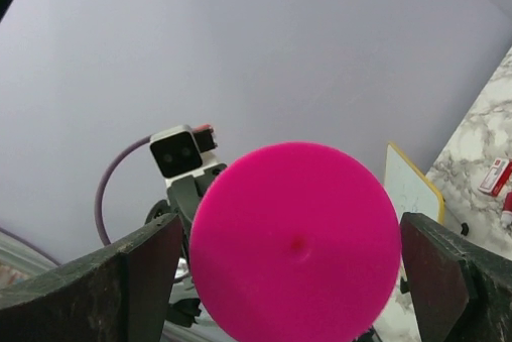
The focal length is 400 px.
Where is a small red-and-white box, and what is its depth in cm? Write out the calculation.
Pixel: (501, 169)
Edge pixels: (486, 192), (507, 159)
Size in pixels = √((507 - 486)² + (192 - 159)²) = 39 px
Real size ≈ 6.8 cm
Depth = focal length × real size / size in pixels = 400 × 6.8 / 39 = 69.7 cm
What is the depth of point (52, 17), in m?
0.775
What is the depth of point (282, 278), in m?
0.135
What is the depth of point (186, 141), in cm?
38.5
